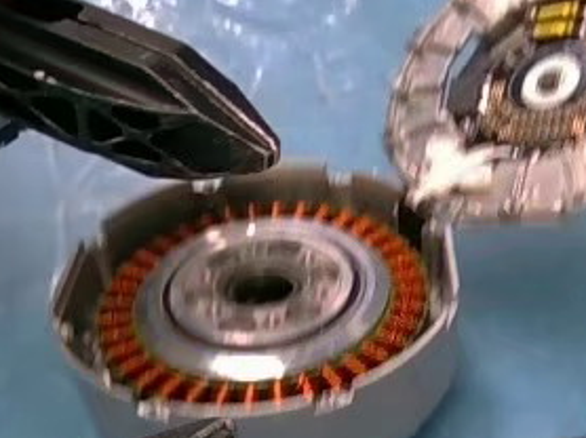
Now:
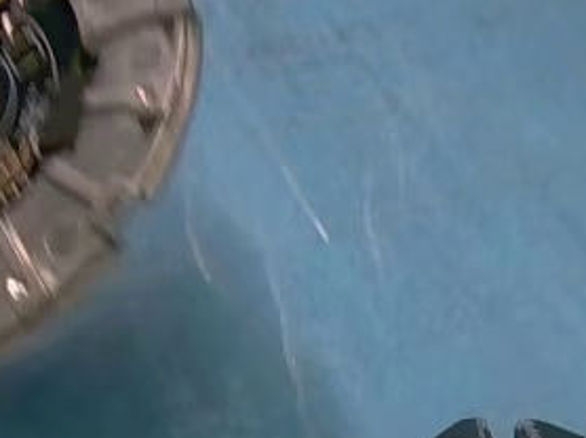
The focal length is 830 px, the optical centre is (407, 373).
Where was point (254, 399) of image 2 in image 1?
out of view
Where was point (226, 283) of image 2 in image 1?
out of view
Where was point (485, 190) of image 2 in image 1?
out of view
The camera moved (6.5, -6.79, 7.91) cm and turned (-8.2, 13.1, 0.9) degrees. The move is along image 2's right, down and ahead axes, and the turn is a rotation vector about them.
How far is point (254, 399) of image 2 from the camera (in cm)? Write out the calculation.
Same point in image 1: out of view, so can't triangulate
Estimated depth ≈ 18.0 cm
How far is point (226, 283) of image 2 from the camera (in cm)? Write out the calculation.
Same point in image 1: out of view, so can't triangulate
Estimated depth ≈ 19.9 cm
